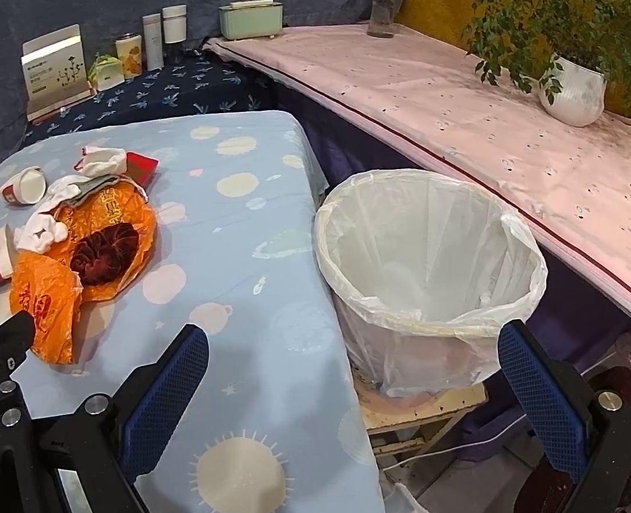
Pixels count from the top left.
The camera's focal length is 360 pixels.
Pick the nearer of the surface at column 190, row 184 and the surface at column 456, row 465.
I'd say the surface at column 190, row 184.
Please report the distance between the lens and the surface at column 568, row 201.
37.7 centimeters, roughly.
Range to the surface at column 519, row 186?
About 39.1 centimeters from the camera.
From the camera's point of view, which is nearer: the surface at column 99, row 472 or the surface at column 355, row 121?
the surface at column 99, row 472
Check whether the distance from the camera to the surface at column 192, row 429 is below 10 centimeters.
no
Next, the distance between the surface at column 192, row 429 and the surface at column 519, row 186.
Around 43.8 centimeters.
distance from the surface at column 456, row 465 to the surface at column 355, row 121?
I'd say 91.0 centimeters.
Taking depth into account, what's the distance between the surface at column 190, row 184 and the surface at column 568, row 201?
Around 50.0 centimeters, point to point.
